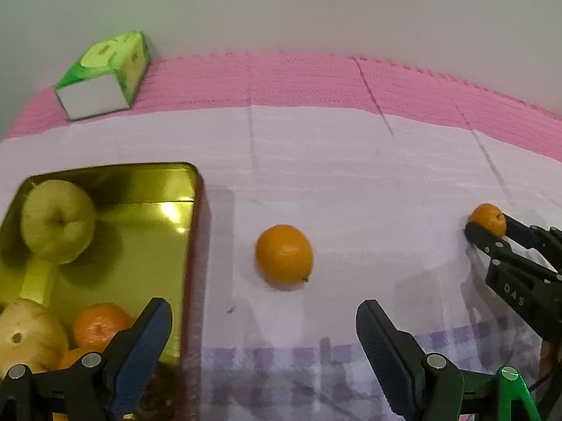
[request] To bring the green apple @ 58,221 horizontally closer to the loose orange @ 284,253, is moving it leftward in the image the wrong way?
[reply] Yes
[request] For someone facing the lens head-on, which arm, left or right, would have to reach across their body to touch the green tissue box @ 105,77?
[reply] Left
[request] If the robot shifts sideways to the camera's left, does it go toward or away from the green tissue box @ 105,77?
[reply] Toward
